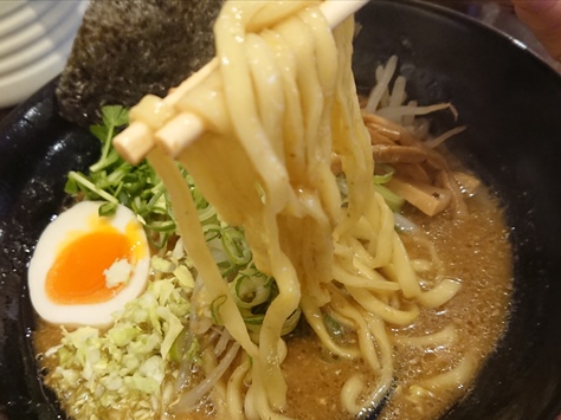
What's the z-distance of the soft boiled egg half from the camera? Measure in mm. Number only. 306
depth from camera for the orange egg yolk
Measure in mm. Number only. 305
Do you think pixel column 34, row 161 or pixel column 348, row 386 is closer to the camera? pixel column 348, row 386
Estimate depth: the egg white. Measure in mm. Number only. 311
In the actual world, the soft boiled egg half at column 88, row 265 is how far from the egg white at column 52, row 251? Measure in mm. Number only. 16
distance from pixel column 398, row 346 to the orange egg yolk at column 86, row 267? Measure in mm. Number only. 118
